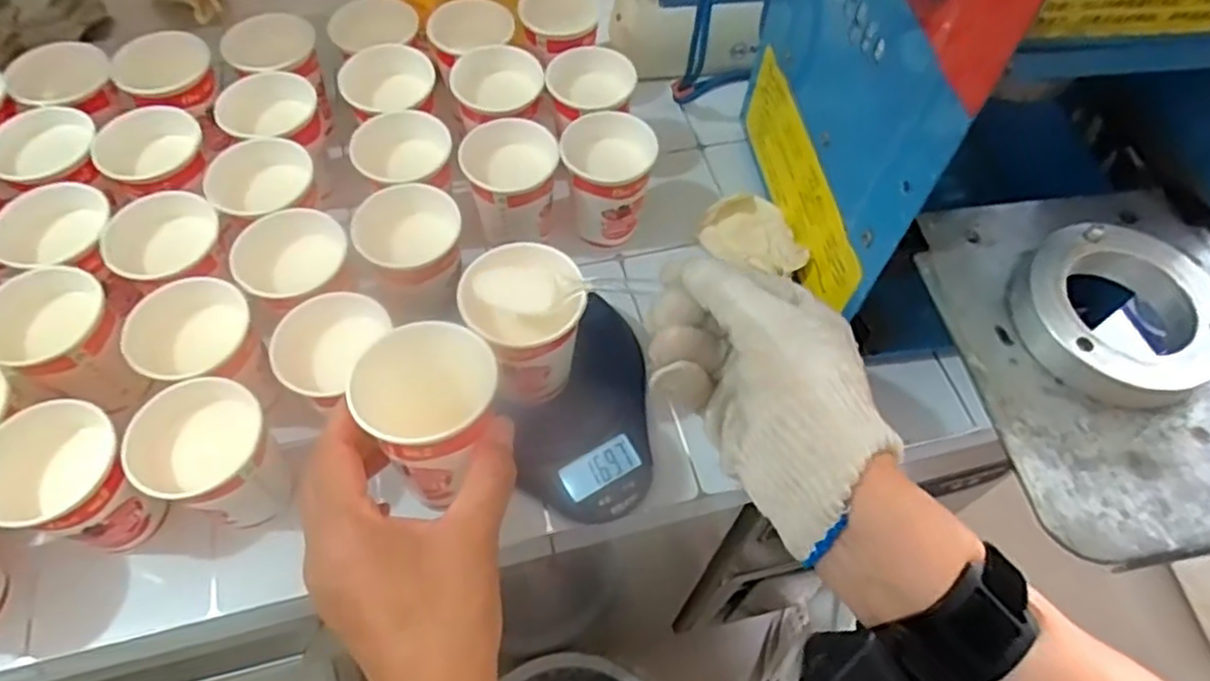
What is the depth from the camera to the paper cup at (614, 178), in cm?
52.9
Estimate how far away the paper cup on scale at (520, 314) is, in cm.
41.8
